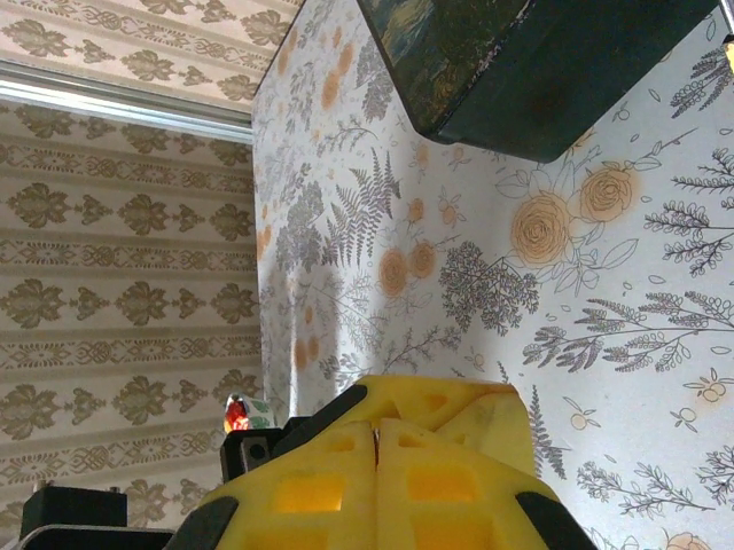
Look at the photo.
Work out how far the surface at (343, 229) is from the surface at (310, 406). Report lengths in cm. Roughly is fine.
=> 21 cm.
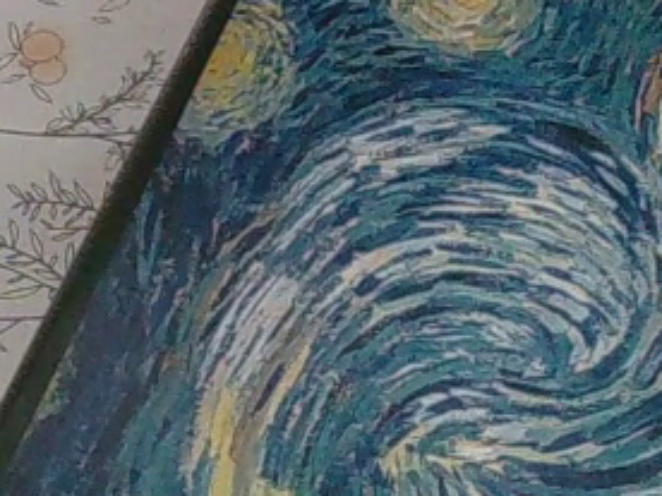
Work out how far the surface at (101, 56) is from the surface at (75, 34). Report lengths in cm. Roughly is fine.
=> 1 cm.
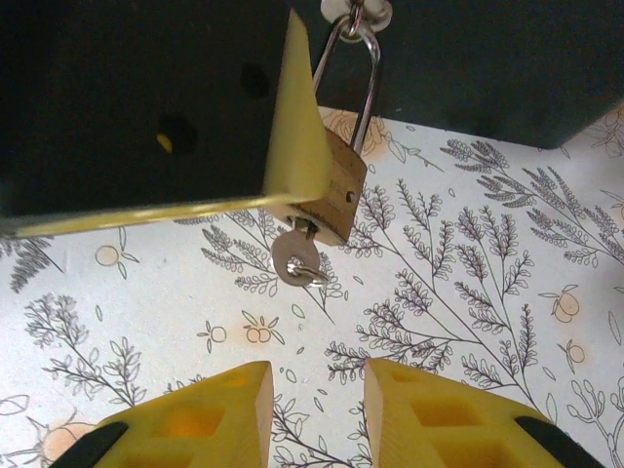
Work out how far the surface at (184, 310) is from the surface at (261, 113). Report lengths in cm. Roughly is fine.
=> 10 cm.
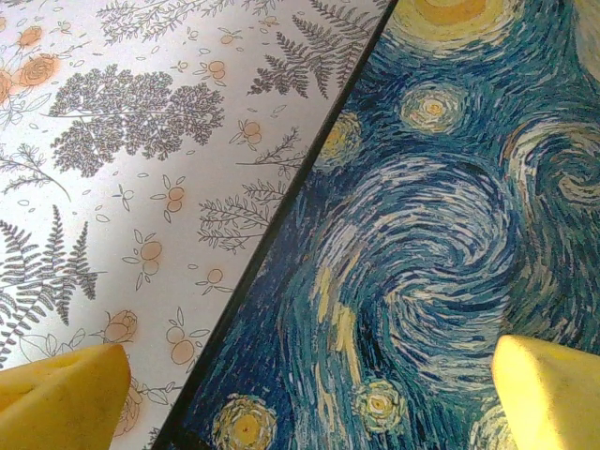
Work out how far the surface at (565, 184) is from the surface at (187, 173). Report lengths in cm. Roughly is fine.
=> 19 cm.
